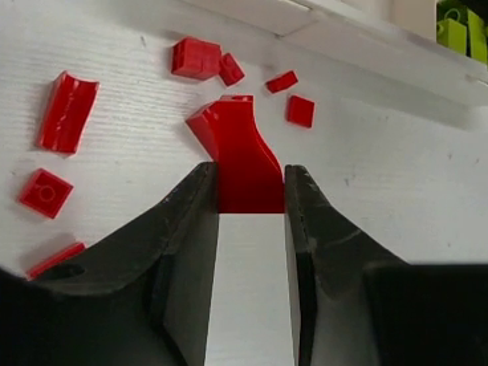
Prompt: open gripper how much for the red two-stud brick at pixel column 45, row 191?
Response: Around 0.7 in, I'd say.

Prompt: From where the camera stands, is the red two-stud brick at pixel column 45, row 191 or the curved red lego at pixel column 222, row 125 closer?
Response: Pretty sure it's the curved red lego.

Prompt: Between the red two-stud brick at pixel column 45, row 191 and the curved red lego at pixel column 222, row 125, what's the distance?
Response: Just about 4.5 in.

